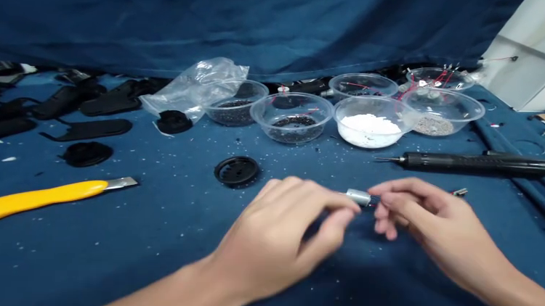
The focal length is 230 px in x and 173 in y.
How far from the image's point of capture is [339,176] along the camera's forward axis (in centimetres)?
33.1

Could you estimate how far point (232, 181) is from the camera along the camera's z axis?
1.102 ft

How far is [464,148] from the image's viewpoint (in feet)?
1.138

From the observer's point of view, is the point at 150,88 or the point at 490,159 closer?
the point at 490,159

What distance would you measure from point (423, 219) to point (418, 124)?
1.040 feet

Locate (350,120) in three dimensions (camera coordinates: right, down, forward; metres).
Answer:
(0.147, -0.081, 0.410)

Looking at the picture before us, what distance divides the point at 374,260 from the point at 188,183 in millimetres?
278

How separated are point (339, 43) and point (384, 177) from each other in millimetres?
358

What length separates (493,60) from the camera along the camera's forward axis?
1.539 ft

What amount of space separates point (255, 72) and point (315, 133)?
0.233 metres

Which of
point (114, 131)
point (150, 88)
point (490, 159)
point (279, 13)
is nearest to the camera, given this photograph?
point (490, 159)

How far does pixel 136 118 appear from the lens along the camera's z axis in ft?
1.679

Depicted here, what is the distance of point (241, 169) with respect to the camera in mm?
349

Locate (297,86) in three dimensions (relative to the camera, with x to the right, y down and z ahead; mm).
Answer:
(60, -200, 519)

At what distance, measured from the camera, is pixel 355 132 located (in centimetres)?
38.6

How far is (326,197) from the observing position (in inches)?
6.03

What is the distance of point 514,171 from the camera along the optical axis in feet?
0.915

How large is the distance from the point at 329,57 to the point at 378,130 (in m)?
0.235

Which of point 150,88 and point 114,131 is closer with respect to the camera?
point 114,131

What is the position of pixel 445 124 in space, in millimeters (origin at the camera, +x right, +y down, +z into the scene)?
(335, -76, 392)

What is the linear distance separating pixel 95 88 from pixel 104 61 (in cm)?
9.3

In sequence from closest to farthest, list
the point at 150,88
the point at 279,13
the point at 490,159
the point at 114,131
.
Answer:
1. the point at 490,159
2. the point at 279,13
3. the point at 114,131
4. the point at 150,88
